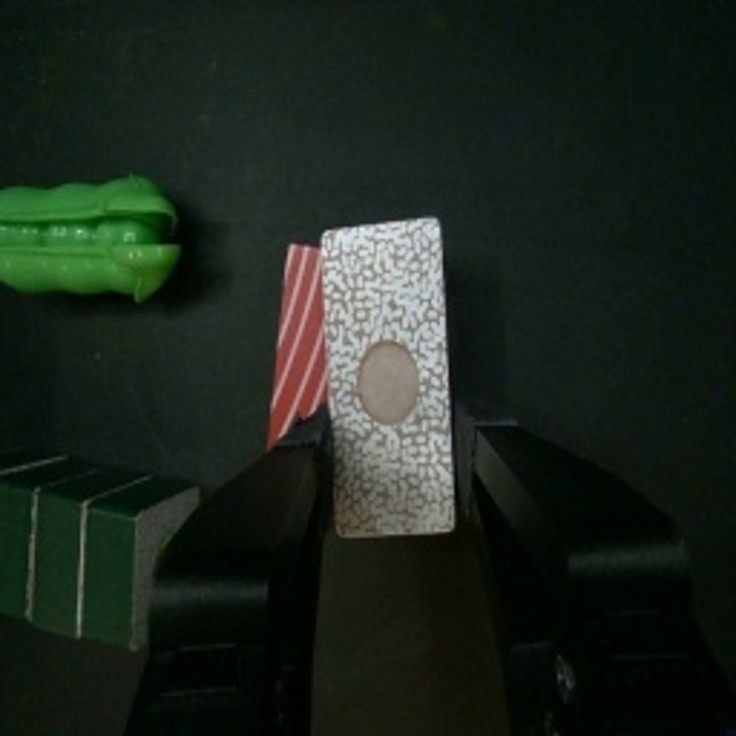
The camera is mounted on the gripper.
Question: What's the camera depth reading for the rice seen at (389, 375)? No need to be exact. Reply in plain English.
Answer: It's about 13 cm away.

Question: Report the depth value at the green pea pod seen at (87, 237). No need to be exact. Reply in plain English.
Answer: Roughly 17 cm from the viewpoint.

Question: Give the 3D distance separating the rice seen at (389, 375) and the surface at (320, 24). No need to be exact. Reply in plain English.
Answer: My estimate is 12 cm.

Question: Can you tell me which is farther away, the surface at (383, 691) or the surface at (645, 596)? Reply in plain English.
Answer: The more distant is the surface at (383, 691).

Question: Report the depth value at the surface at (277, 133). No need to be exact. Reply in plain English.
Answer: I'd estimate 19 cm.

